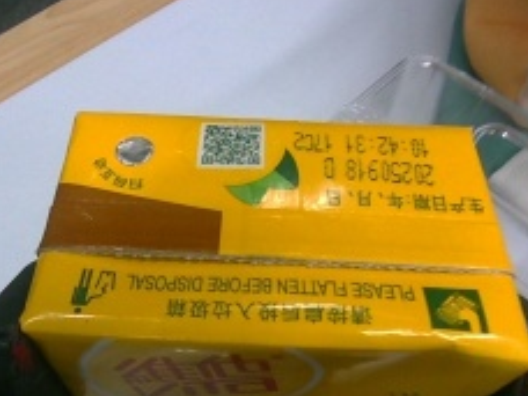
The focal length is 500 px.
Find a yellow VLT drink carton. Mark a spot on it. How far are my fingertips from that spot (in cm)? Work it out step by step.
Where the fingertips would meet: pixel (246, 278), depth ≈ 11.2 cm
Yellow VLT drink carton: pixel (274, 323), depth ≈ 6.8 cm
Ahead = object depth − fingertip depth = 6.8 − 11.2 = -4.4 cm
Right of the fingertips ≈ 0.0 cm
Down from the fingertips ≈ 0.5 cm
Distance = √(ahead² + right² + down²) = √((-4.4)² + 0.0² + 0.5²) = 4.4 cm
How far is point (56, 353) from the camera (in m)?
0.074
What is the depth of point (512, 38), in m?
0.241
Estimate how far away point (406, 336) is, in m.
0.066
